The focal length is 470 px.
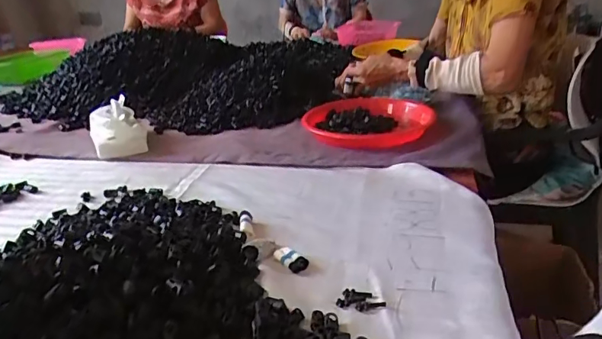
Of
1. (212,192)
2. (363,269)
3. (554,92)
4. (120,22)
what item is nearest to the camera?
(363,269)

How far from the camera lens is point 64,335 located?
0.354 meters

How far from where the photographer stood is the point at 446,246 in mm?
521

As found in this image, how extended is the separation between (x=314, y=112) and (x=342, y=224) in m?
0.303

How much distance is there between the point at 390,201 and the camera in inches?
23.88

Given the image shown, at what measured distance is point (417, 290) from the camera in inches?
18.25

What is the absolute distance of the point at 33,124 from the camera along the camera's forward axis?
3.369 ft

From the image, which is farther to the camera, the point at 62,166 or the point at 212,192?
the point at 62,166

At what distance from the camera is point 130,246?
439 millimetres

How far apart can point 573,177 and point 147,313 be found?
2.397ft

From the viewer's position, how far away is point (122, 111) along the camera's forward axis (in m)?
0.877

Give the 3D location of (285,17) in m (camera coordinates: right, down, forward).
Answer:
(-0.044, -0.429, 1.336)

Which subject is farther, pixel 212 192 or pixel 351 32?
pixel 351 32

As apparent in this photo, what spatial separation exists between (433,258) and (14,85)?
132.8 centimetres

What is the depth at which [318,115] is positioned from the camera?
829 millimetres

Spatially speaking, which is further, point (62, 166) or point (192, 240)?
point (62, 166)

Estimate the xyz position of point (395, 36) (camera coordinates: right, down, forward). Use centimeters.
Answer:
(19.3, -27.1, 96.0)

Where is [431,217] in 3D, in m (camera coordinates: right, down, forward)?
(0.158, 0.058, 0.571)

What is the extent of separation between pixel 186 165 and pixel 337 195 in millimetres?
288

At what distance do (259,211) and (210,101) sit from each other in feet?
1.368

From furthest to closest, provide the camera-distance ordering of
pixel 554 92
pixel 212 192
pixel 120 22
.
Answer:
pixel 120 22 > pixel 554 92 > pixel 212 192

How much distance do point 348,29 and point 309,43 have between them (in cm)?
11.8

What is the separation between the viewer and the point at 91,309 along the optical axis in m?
0.376
